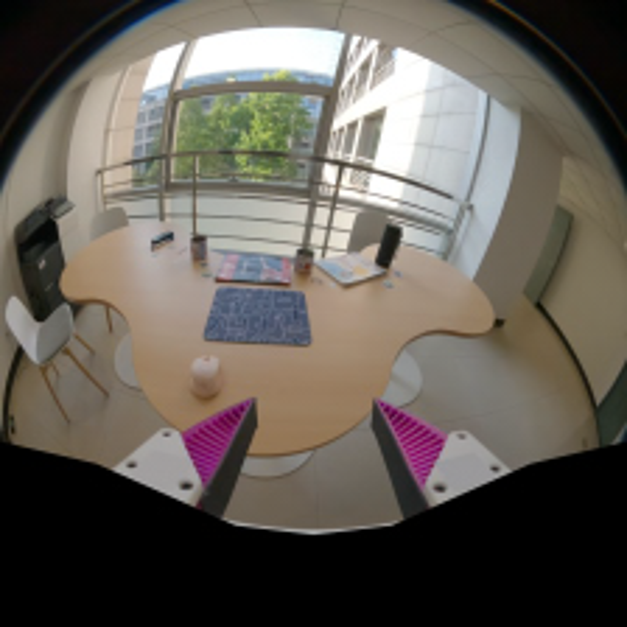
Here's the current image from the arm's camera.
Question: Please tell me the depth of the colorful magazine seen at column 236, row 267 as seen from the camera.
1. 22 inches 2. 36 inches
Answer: 2

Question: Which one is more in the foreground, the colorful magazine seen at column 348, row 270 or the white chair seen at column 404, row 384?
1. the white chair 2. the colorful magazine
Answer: 2

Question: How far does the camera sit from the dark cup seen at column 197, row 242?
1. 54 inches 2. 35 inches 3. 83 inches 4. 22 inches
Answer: 2

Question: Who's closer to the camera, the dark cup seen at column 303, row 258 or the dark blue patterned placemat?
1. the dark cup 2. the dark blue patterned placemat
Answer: 2

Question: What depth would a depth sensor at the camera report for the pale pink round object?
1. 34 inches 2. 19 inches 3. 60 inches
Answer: 2

